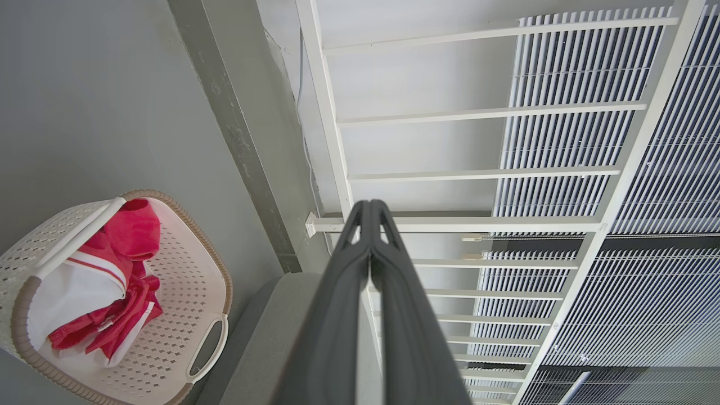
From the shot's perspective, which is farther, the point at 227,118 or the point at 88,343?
the point at 227,118

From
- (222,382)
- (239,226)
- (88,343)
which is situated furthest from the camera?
(239,226)

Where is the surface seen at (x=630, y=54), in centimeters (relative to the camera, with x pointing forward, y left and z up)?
(63.8, -67.0, 34.2)

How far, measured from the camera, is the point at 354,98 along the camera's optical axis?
98.6cm

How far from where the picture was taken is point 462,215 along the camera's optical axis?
3.794ft

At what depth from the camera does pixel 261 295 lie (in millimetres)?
721

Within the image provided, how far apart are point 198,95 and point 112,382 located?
55.4cm

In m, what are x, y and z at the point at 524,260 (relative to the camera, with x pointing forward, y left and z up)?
(1.031, -0.630, -0.260)

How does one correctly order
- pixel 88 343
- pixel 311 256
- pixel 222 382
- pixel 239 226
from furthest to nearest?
1. pixel 311 256
2. pixel 239 226
3. pixel 222 382
4. pixel 88 343

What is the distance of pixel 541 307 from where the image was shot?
45.96 inches

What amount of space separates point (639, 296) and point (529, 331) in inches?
18.51

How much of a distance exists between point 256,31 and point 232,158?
35.2 centimetres

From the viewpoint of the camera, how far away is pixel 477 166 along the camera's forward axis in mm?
1061

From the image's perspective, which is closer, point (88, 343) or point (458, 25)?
point (88, 343)

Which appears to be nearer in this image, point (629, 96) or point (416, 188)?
point (629, 96)

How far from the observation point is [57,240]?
25.3 cm

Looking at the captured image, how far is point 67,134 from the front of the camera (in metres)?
0.365

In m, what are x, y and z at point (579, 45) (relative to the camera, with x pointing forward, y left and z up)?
(0.651, -0.543, 0.364)

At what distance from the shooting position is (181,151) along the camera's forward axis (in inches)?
22.22

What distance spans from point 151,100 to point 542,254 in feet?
4.190

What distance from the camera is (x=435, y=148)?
41.38 inches

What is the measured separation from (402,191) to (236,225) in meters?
0.660

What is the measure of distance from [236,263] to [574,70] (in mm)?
1015
